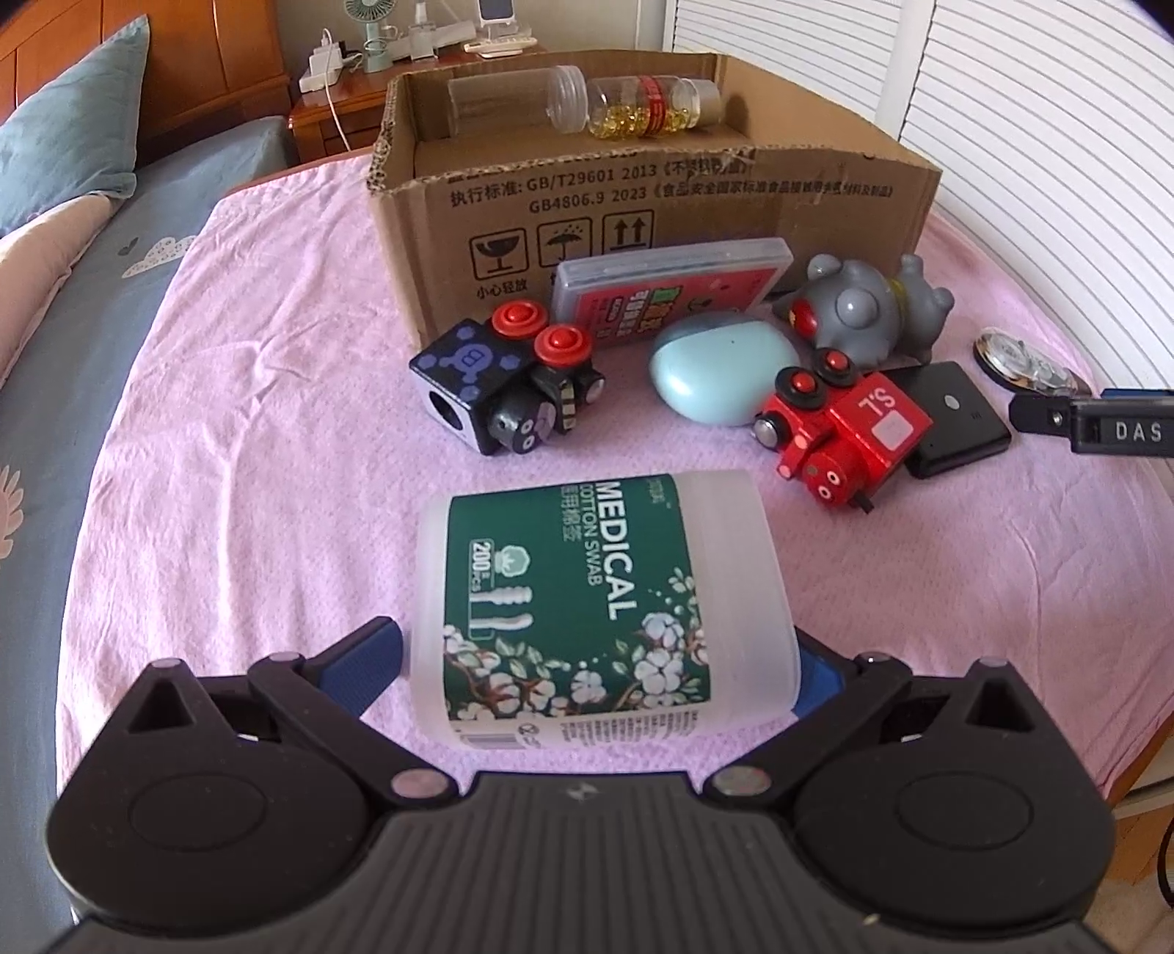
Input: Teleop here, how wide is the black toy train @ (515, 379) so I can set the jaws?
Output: 60 millimetres
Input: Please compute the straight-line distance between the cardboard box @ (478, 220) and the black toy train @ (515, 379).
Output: 58 millimetres
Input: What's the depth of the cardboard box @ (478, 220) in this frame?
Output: 167 millimetres
